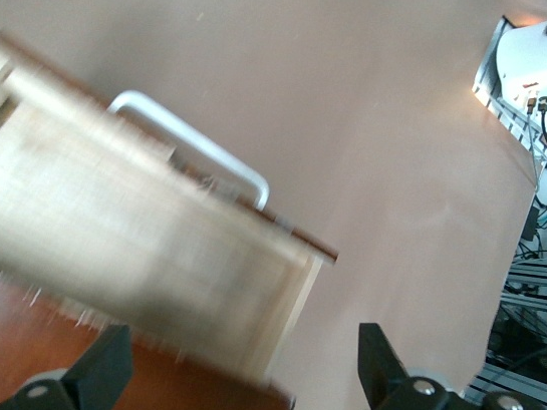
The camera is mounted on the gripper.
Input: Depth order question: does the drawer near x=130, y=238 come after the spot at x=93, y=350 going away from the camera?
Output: Yes
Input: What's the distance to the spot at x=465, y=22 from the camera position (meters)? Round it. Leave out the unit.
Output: 0.76
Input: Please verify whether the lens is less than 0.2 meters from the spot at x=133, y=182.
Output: No
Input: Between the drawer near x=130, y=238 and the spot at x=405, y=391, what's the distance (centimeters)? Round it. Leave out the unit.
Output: 32
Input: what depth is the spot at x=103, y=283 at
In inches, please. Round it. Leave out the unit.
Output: 14
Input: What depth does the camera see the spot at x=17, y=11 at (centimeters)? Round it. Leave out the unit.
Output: 42
